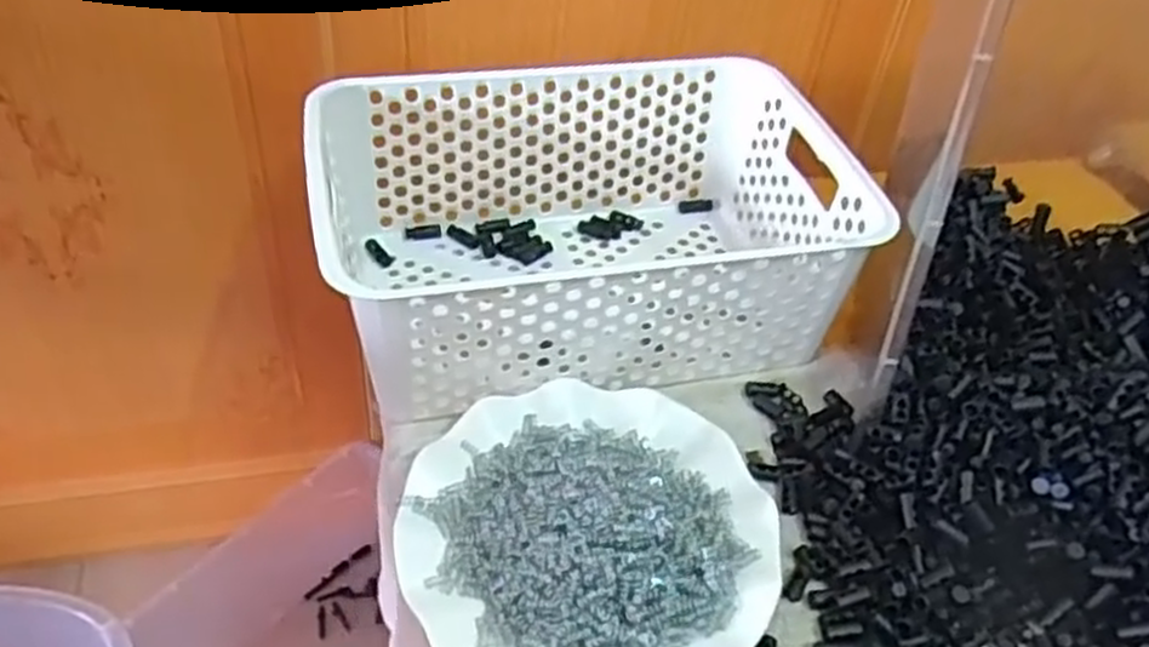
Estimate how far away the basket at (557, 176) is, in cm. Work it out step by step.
Edges: (317, 266), (879, 187)
Real size ≈ 35.2 cm
Size in pixels = √((879 − 317)² + (266 − 187)²) = 568 px
Focal length ≈ 920 px
Depth = focal length × real size / size in pixels = 920 × 35.2 / 568 = 57.0 cm
